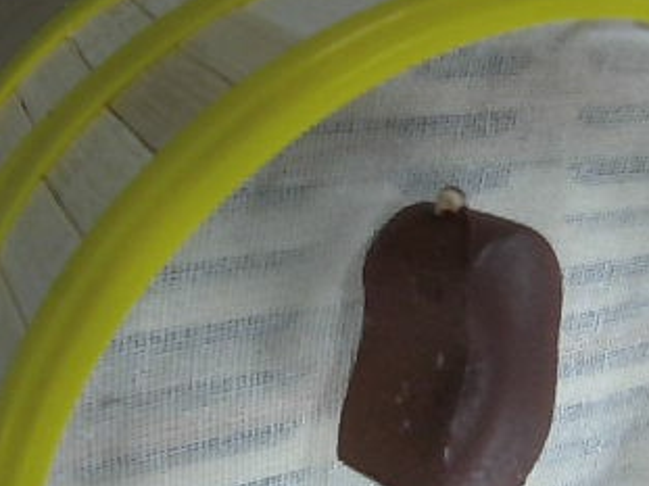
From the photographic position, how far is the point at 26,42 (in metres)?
0.251

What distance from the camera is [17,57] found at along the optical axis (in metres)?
0.248

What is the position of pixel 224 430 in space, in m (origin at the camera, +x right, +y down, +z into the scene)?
(-0.022, 0.041, 0.214)

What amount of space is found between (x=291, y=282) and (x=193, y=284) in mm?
22

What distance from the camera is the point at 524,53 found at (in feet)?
0.674

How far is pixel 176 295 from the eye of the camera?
7.69 inches

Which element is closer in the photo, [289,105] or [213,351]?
[289,105]

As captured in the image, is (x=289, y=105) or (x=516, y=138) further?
(x=516, y=138)

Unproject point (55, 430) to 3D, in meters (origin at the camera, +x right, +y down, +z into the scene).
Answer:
(-0.042, 0.029, 0.155)

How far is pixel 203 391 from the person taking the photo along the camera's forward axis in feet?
0.683

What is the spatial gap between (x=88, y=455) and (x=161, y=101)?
7.5 centimetres

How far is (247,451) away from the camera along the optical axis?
21.9 centimetres

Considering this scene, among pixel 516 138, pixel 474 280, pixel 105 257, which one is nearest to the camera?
pixel 105 257

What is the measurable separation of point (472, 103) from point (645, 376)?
10.9cm

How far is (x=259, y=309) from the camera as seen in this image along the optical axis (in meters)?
0.206

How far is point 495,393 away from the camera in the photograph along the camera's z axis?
0.635ft

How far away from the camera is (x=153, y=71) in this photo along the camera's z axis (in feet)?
0.610

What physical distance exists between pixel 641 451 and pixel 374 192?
131mm

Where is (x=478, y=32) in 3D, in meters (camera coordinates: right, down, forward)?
(0.026, -0.036, 0.164)

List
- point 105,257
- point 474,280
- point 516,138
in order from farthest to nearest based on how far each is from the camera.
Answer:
point 516,138 → point 474,280 → point 105,257

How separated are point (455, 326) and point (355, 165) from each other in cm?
4.0

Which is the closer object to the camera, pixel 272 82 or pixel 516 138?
pixel 272 82

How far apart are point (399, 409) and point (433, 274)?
0.032 metres
